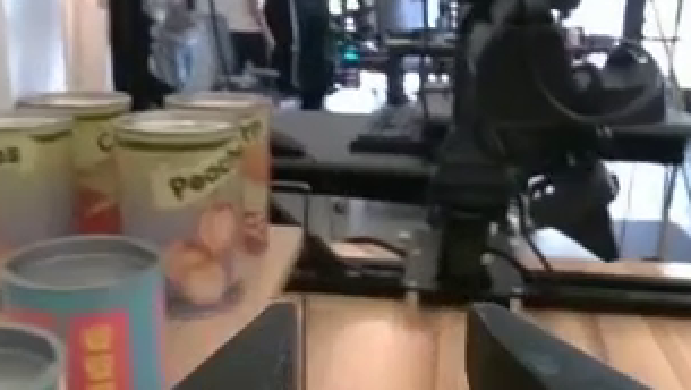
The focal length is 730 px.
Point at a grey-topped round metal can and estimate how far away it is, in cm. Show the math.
Position in the image: (180, 150)
Endpoints: (123, 213), (241, 213)
Span in pixels = 241 − 123 = 118 px
Physical span ≈ 6.0 cm
Distance = focal length × physical span / span in pixels = 730 × 6.0 / 118 = 37.1 cm
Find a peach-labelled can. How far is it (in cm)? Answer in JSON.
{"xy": [94, 107], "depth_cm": 44.4}
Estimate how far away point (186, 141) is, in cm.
35.5
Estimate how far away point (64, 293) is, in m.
0.266
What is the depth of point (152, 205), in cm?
36.0
